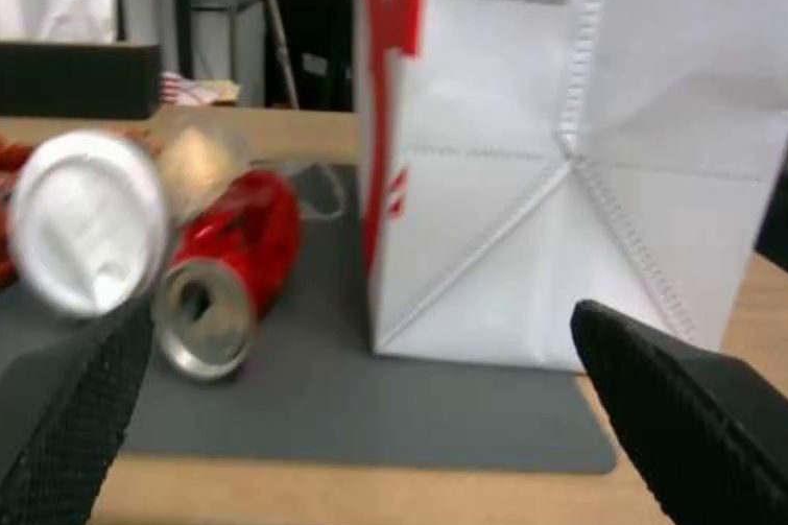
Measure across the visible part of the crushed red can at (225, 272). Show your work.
Physical size ~ 13.4 cm
Edge pixels: (178, 369), (275, 173)
Size in the image = sqrt((275 - 178)**2 + (369 - 173)**2) = 219 px
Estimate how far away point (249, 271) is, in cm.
28.3
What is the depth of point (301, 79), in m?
2.90
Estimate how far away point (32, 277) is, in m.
0.30
